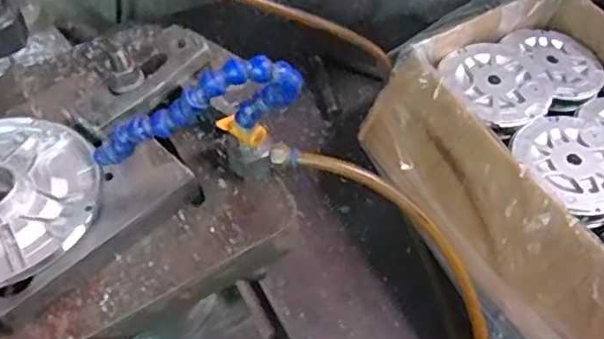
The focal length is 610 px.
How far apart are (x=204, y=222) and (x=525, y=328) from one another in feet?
1.118

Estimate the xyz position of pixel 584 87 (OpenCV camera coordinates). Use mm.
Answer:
(347, -101, 723)

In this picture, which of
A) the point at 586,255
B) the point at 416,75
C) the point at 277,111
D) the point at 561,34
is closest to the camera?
the point at 586,255

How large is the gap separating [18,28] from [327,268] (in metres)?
0.505

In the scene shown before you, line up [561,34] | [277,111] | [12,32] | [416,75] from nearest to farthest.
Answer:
1. [12,32]
2. [416,75]
3. [561,34]
4. [277,111]

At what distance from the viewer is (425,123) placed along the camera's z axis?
2.267 feet

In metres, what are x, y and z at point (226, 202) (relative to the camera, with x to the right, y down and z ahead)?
(-0.056, 0.025, 0.466)

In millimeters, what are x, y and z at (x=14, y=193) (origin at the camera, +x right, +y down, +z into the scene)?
(-192, 16, 432)

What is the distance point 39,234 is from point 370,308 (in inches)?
17.34

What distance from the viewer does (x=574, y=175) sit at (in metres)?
0.631

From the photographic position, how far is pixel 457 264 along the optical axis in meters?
0.492

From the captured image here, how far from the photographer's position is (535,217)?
0.590m

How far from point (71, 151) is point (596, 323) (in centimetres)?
47.1

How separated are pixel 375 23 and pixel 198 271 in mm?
811

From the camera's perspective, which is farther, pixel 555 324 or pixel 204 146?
pixel 555 324

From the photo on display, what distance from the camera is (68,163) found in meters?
0.460

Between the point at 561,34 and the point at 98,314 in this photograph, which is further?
the point at 561,34

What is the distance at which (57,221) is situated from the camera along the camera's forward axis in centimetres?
42.8

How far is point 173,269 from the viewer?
1.430ft

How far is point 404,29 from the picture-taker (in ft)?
3.722

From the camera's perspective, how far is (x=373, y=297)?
765mm

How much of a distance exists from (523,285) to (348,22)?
665mm

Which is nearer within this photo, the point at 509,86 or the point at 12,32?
the point at 12,32
